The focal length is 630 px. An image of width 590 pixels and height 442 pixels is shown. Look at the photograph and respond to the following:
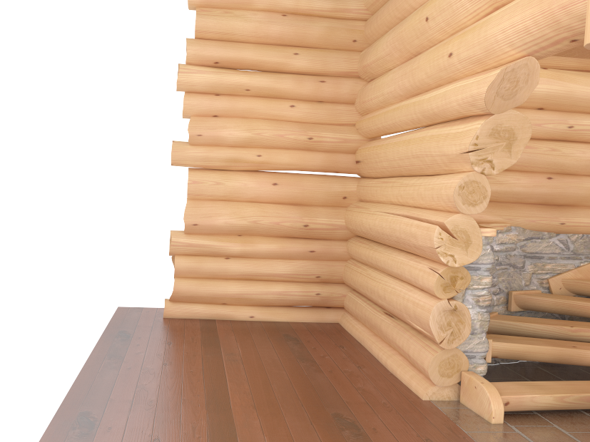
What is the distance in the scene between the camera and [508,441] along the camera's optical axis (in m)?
4.74

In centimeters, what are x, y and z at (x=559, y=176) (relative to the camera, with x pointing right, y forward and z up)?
(286, 695, 48)

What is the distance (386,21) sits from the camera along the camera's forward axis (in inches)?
292

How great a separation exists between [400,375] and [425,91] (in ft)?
8.99

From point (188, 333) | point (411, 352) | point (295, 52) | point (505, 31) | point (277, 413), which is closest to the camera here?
point (505, 31)

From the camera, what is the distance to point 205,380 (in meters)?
5.72

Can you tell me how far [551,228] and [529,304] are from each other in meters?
0.88

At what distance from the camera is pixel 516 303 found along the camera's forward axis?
687 cm

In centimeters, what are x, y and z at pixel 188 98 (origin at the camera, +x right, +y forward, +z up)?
(-137, 804, 158)

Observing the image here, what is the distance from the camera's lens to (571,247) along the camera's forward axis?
7.12 metres

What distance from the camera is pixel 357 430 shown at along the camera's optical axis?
4.76 m

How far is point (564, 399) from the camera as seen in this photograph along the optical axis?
209 inches

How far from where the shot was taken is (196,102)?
806 centimetres

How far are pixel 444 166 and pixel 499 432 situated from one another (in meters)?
2.26

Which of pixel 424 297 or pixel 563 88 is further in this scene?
pixel 563 88

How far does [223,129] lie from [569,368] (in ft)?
16.0

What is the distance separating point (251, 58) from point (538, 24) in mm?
4617

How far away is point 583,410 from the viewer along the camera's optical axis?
18.2 ft

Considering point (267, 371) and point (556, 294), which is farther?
point (556, 294)

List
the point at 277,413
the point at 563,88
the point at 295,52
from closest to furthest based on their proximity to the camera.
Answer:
1. the point at 277,413
2. the point at 563,88
3. the point at 295,52

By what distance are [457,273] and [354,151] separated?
3.32 m

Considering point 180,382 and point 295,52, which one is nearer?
point 180,382

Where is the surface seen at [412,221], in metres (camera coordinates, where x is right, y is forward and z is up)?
(1.09, 5.97, 0.00)
